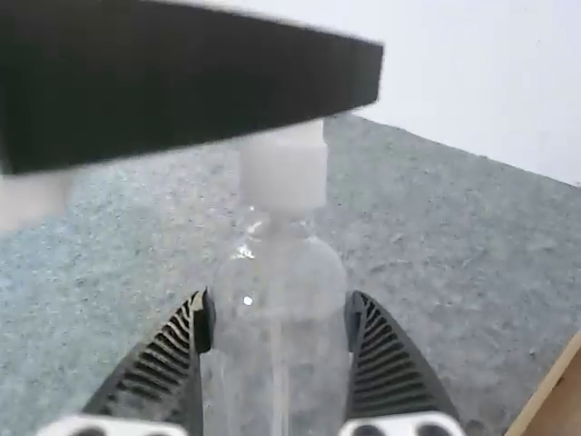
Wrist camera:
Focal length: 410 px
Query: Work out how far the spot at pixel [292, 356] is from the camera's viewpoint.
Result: It's roughly 12 centimetres from the lens.
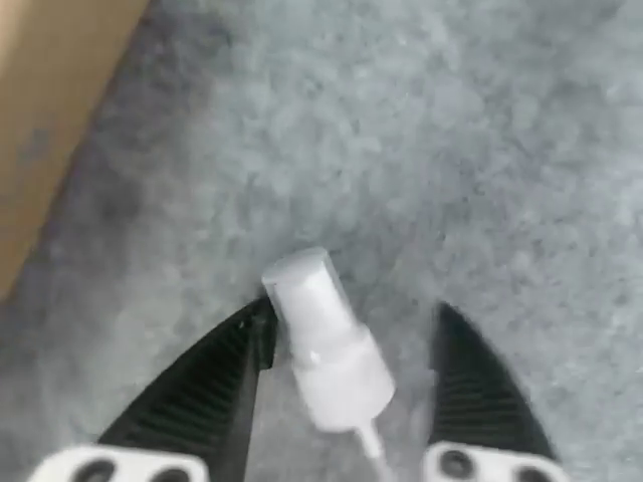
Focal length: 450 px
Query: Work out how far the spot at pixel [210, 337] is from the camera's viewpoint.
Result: It's roughly 11 centimetres from the lens.
